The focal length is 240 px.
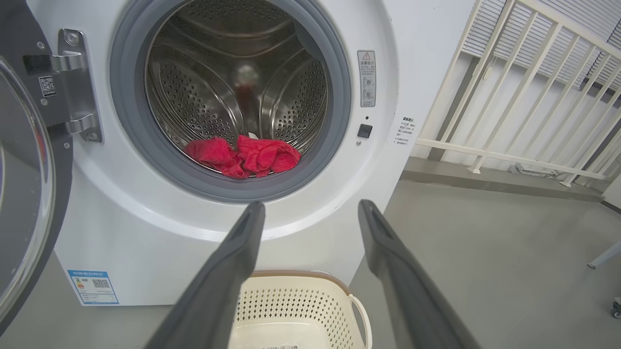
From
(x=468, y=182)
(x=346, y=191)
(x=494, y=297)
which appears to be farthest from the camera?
(x=468, y=182)

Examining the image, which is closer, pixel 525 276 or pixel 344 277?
pixel 344 277

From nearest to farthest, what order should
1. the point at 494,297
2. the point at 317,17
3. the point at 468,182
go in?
the point at 317,17 → the point at 494,297 → the point at 468,182

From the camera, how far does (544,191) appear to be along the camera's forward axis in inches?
66.37

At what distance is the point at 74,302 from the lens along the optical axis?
49.5 centimetres

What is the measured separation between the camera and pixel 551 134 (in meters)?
1.561

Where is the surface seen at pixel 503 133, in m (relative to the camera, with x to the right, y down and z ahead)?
(1.272, -0.349, 1.529)

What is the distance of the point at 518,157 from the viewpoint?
63.44 inches

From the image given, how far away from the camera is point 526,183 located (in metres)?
1.646

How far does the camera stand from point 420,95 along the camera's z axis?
0.393 meters

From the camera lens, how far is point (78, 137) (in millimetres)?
348

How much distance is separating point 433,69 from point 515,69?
145.8 centimetres

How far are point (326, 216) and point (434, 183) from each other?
4.351 ft

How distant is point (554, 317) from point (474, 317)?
37.4 cm

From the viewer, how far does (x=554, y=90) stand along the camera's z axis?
1389 mm

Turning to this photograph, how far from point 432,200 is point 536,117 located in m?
0.931

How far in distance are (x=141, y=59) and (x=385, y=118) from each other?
0.402m

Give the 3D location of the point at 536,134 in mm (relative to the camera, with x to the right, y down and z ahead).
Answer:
(1511, -345, 1532)

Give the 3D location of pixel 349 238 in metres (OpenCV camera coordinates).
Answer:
(0.086, 0.123, 0.551)

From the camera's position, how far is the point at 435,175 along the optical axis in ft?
5.079

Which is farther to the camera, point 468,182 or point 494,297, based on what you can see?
point 468,182

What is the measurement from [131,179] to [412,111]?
507 millimetres
